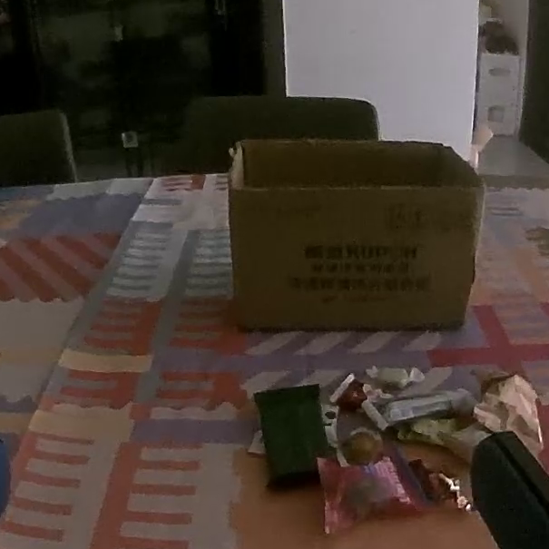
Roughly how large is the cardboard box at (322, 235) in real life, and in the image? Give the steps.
Actual size ≈ 22.6 cm
Edge pixels: (230, 235), (477, 235)
Size in the image = 477 - 230 = 247 px
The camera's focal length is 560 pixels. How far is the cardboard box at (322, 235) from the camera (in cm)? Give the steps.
Depth = focal length * actual size / size in the image = 560 * 22.6 / 247 = 51.2 cm
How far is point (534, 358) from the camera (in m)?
0.486
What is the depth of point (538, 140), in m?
3.296
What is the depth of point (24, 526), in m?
0.357
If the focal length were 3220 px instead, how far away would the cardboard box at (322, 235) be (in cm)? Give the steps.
Depth = focal length * actual size / size in the image = 3220 * 22.6 / 247 = 294.6 cm
